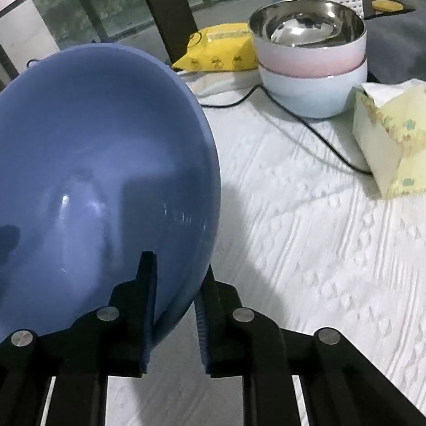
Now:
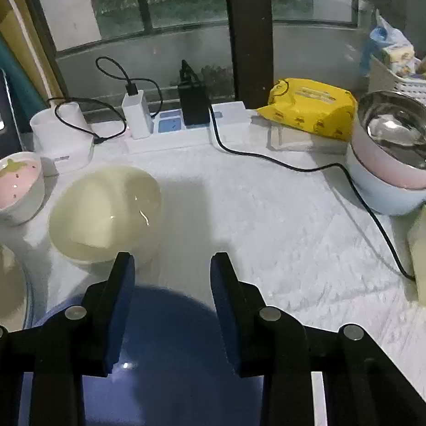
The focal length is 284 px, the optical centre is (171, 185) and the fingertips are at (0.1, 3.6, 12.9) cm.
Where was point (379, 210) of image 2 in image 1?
[312, 115]
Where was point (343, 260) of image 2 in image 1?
[280, 174]
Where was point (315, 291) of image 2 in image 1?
[250, 211]
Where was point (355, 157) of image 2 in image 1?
[263, 67]
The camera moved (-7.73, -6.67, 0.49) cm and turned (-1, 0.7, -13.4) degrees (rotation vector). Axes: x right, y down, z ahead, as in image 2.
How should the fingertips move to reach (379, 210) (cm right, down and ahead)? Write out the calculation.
Match in image 1: (312, 115)
Lens distortion: too large to triangulate
Depth ≈ 24.1 cm
Right of the camera ≈ 22.0 cm
Down from the camera ≈ 2.7 cm
From the fingertips = (right, down, depth) - fingertips = (22.0, 2.7, 24.1) - (0.1, 3.6, 12.9) = (21.9, -0.9, 11.2) cm
Between the fingers? no
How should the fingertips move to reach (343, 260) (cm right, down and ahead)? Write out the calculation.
Match in image 1: (280, 174)
Lens distortion: too large to triangulate
Depth ≈ 24.0 cm
Right of the camera ≈ 17.3 cm
Down from the camera ≈ 7.5 cm
From the fingertips = (right, down, depth) - fingertips = (17.3, 7.5, 24.0) - (0.1, 3.6, 12.9) = (17.2, 3.9, 11.1) cm
Between the fingers? no
